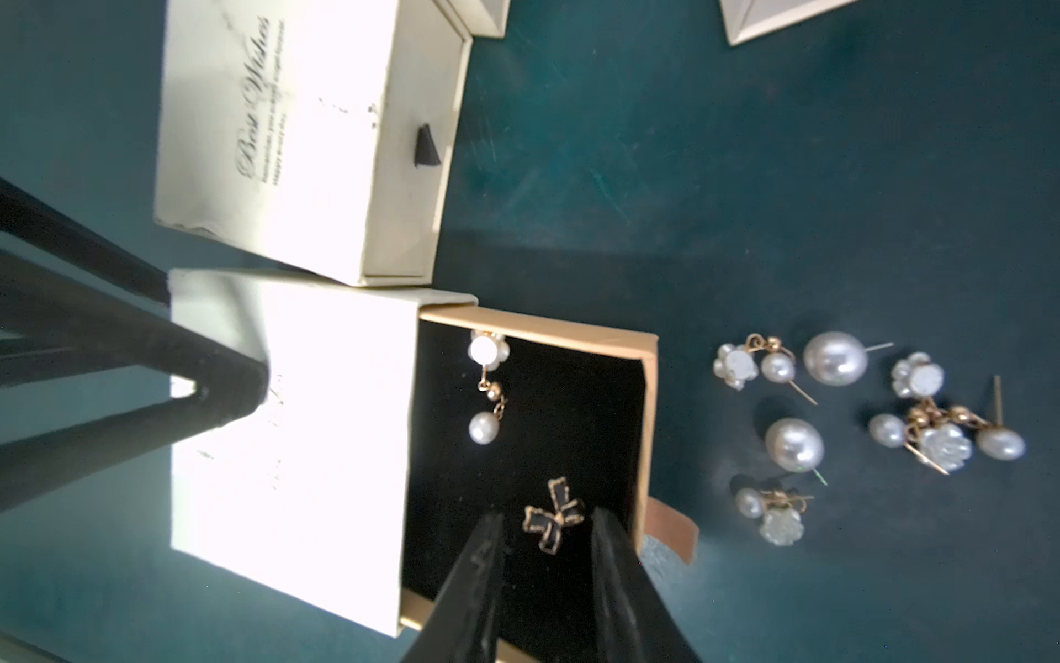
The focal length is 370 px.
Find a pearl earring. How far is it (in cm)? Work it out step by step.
Pixel: (778, 507)
Endpoints: (764, 538), (774, 490)
Size in pixels = √((774 - 764)² + (538 - 490)²) = 49 px
Actual size ≈ 1.4 cm
Distance from the camera = focal length × actual size / size in pixels = 370 × 1.4 / 49 = 10.6 cm
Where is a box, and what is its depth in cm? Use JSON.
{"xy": [307, 122], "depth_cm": 10.2}
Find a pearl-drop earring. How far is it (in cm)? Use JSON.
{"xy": [833, 353], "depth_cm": 10.0}
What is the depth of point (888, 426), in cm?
10.2
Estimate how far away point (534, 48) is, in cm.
12.2
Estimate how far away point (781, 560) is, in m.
0.11
